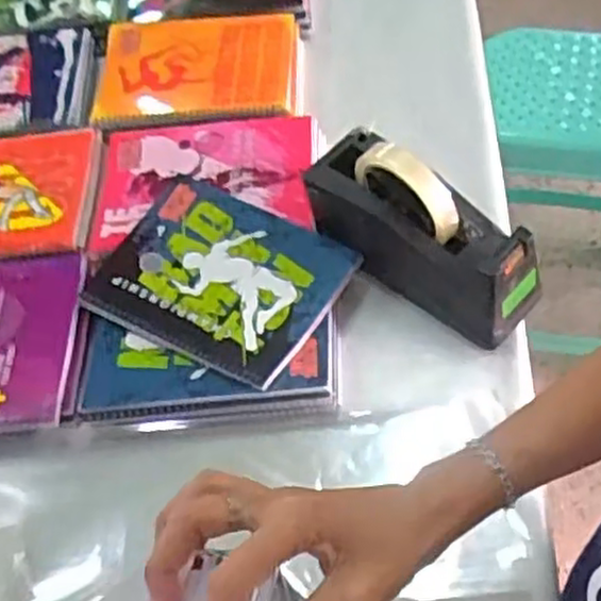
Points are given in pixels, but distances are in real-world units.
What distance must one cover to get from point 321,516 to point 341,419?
246mm

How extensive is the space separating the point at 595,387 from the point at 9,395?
17.58 inches

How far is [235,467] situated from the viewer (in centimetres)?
58.6

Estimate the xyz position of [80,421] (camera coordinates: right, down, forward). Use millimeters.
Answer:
(-161, 94, 616)

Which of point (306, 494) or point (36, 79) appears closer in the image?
point (306, 494)

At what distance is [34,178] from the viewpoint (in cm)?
75.6

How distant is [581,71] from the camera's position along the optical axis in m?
1.070

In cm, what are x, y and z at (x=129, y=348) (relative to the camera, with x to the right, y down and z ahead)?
(-12.9, 4.0, 63.7)

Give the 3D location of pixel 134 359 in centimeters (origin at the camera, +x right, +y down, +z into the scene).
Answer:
(-12.4, 4.8, 63.0)

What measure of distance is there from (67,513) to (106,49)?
48.1cm

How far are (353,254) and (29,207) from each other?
293mm

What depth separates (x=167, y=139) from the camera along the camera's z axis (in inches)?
29.67

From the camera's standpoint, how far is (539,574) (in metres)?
0.496

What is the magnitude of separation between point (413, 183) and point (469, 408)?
176 millimetres

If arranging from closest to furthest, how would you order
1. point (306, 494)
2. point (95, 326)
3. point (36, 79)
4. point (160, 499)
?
point (306, 494) < point (160, 499) < point (95, 326) < point (36, 79)

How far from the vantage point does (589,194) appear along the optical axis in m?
1.374

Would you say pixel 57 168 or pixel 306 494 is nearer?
pixel 306 494

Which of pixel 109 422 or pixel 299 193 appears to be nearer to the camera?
pixel 109 422

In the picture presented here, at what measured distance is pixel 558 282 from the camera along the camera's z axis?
4.906 ft

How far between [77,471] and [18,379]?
88 mm

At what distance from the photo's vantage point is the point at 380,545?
1.149ft

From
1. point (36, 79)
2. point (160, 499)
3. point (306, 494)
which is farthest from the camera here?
point (36, 79)

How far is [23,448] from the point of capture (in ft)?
2.024
